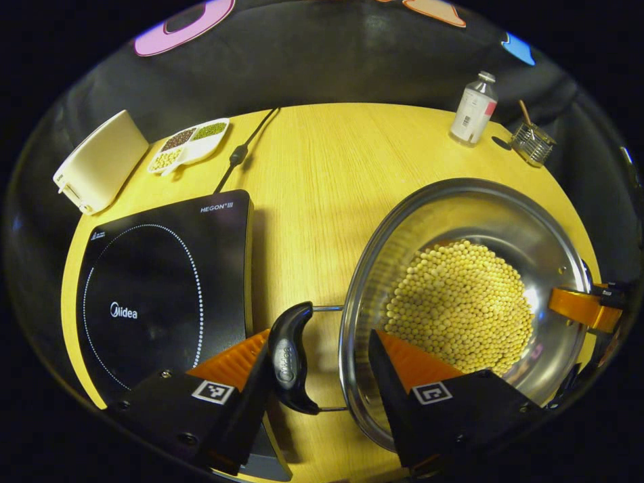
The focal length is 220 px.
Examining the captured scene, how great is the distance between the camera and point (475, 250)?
0.581ft

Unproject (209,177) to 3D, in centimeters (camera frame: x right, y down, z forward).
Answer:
(-16.0, -10.4, 26.7)

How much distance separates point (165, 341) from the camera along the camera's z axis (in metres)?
0.118

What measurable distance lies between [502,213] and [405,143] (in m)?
0.199

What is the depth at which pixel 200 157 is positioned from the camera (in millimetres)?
281

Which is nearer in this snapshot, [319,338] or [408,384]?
[408,384]

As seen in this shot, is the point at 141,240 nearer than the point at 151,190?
Yes

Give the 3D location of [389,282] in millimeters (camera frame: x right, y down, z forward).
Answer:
(56, 38, 169)

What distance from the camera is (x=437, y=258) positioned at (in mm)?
178

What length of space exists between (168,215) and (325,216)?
0.166m

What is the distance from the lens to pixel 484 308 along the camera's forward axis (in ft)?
0.502

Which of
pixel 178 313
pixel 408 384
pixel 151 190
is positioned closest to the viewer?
pixel 408 384

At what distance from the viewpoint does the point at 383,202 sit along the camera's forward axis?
8.97 inches

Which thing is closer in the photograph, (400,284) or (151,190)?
(400,284)

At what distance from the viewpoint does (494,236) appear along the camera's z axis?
17.0 centimetres

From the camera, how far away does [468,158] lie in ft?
0.878

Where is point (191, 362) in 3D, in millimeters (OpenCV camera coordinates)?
(-95, 98, 112)

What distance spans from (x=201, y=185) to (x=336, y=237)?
20.6cm

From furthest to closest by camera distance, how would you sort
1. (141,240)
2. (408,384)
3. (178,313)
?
1. (141,240)
2. (178,313)
3. (408,384)

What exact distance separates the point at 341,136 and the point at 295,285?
0.256 metres

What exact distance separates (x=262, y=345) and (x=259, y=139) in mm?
326

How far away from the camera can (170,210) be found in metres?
0.181

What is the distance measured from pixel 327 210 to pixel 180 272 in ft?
0.521
